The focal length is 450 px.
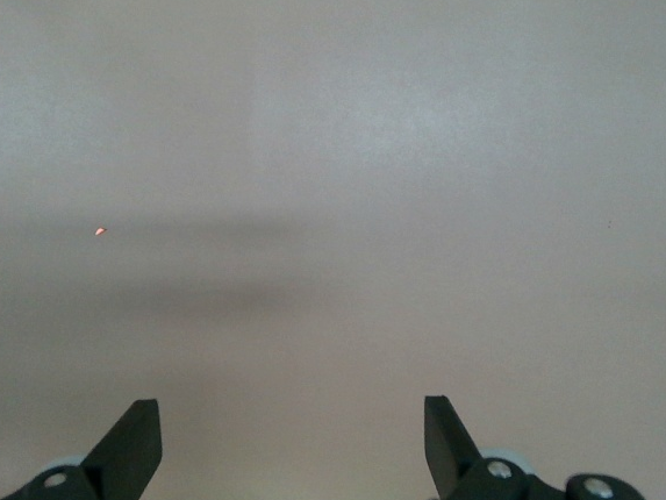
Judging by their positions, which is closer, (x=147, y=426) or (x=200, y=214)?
(x=147, y=426)

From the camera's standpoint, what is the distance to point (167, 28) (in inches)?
21.30

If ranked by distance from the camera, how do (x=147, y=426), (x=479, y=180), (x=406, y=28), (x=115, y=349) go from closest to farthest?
(x=147, y=426) < (x=406, y=28) < (x=479, y=180) < (x=115, y=349)

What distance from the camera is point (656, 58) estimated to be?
1.812 ft

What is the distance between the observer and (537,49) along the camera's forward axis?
1.802 ft

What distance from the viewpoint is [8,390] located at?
63.2cm

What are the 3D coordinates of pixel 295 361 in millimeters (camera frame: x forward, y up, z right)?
(628, -154, -52)

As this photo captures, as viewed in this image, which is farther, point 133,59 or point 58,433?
point 58,433

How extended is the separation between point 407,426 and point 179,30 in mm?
610

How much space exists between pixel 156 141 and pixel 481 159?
1.370 ft

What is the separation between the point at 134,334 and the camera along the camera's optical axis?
61.9 centimetres

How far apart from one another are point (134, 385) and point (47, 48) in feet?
1.508

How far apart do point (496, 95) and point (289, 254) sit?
1.084 feet

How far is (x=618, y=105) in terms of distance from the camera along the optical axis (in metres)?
0.563

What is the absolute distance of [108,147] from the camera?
568 millimetres

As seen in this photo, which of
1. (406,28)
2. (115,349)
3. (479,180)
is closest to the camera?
(406,28)

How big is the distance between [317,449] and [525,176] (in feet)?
1.559

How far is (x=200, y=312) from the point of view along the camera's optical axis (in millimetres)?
613

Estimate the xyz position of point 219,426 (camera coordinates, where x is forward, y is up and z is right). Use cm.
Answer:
(64.6, -25.3, -16.4)

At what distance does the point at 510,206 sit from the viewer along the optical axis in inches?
23.14

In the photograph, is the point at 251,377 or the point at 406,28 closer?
the point at 406,28

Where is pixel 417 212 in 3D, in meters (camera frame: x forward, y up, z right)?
(0.588, 0.049, 0.110)

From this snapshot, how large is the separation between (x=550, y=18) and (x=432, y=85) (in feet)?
0.527
